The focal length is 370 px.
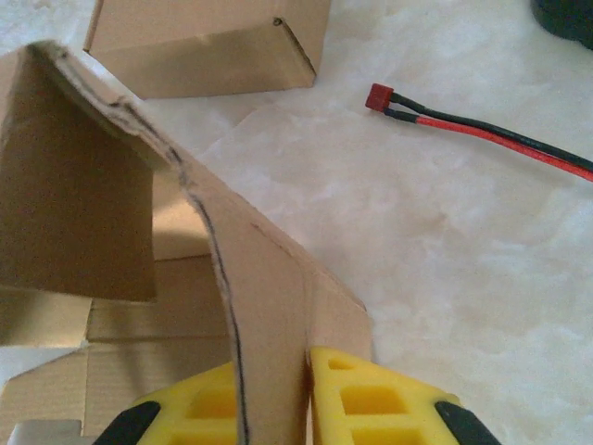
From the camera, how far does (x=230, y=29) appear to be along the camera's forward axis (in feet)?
0.630

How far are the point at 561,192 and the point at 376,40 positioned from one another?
129mm

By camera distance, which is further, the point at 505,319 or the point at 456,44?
the point at 456,44

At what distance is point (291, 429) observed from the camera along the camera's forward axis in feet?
0.229

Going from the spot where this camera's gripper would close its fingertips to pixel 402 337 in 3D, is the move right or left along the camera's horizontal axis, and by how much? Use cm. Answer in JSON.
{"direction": "right", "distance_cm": 5.0}

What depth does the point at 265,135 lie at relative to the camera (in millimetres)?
231

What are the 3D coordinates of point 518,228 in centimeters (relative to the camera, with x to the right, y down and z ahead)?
(10.1, 0.1, 16.4)

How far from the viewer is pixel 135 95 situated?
292 millimetres

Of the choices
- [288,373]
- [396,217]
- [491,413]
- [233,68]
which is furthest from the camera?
[233,68]

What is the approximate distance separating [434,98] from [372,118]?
0.033m

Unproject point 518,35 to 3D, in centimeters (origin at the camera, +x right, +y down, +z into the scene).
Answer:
(11.1, -9.6, 18.1)

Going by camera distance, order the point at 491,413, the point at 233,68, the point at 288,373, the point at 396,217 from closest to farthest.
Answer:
1. the point at 288,373
2. the point at 491,413
3. the point at 396,217
4. the point at 233,68

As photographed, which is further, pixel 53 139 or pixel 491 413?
pixel 491 413

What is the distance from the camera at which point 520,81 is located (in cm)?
17.6

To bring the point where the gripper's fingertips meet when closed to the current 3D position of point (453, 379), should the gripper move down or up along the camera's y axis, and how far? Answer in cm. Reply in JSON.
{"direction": "down", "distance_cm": 3.4}

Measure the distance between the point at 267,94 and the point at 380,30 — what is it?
78 millimetres

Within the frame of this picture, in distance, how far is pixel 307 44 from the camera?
0.205 metres

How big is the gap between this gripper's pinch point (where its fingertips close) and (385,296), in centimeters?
9.9

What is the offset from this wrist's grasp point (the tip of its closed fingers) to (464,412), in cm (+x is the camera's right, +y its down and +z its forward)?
(2.8, -0.4, -3.2)

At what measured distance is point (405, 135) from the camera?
0.638ft

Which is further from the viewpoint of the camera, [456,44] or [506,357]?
[456,44]

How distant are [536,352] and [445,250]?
2.20 inches

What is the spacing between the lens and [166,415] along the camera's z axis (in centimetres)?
6.0

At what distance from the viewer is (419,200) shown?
0.185m

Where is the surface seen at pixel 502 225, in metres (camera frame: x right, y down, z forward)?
(0.095, 0.000, 0.167)

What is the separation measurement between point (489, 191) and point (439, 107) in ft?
0.170

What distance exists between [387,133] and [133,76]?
0.182 metres
